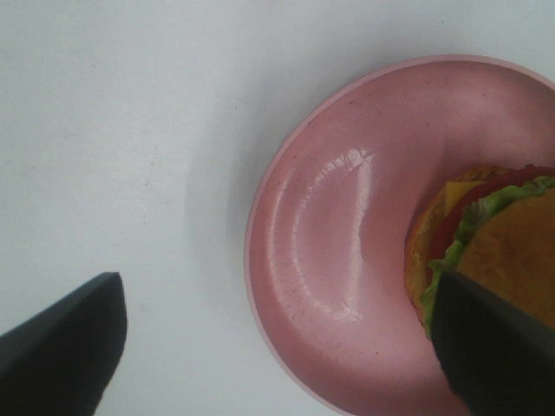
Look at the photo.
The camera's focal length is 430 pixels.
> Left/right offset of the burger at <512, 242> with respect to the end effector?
10.0 cm to the right.
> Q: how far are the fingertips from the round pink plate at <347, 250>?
14.5 cm.
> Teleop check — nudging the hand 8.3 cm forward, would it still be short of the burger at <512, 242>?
No.
